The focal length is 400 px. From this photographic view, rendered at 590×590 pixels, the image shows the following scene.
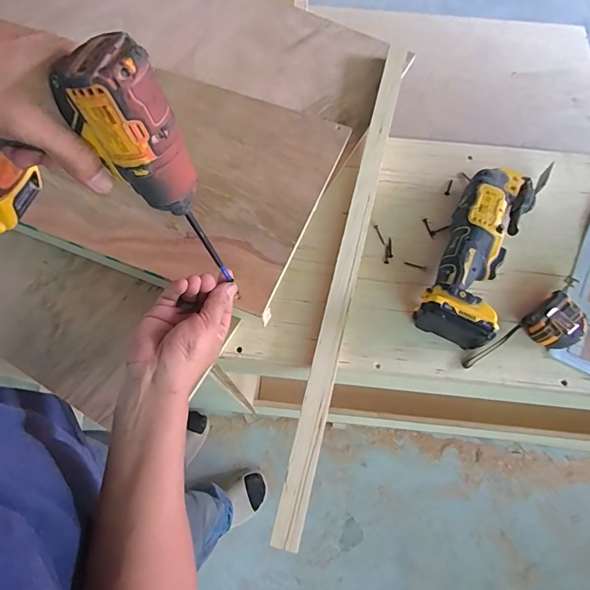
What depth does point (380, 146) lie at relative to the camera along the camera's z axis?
59.1 cm

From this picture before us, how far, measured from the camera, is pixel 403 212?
57.4cm

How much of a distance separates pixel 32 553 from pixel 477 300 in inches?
18.13

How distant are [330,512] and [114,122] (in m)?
1.272

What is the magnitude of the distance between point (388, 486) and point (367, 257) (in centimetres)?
96.9

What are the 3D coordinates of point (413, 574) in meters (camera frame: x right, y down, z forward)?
(0.350, 0.826, 1.168)

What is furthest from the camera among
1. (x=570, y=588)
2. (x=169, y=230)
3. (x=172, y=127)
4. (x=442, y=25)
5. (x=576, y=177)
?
(x=442, y=25)

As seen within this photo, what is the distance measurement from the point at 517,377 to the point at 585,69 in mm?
1922

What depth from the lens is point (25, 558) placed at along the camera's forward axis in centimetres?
23.2

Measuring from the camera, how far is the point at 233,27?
70.9cm

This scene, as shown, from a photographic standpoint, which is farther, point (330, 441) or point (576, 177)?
point (330, 441)

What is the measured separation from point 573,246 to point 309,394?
16.79 inches

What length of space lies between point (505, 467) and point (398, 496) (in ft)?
1.149

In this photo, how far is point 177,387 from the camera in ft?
1.203

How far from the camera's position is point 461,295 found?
0.464 m

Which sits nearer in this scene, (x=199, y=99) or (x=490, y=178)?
(x=490, y=178)

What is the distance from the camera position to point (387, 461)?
126.4cm

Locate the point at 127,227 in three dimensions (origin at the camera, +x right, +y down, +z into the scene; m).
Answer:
(-0.217, -0.087, 0.510)

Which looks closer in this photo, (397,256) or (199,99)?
(397,256)

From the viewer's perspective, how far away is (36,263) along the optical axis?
0.536 m

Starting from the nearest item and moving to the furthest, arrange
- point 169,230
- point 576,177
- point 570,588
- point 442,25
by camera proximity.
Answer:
point 169,230 → point 576,177 → point 570,588 → point 442,25

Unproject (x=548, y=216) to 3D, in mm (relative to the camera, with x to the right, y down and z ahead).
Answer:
(369, -114, 575)

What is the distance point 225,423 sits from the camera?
4.308ft
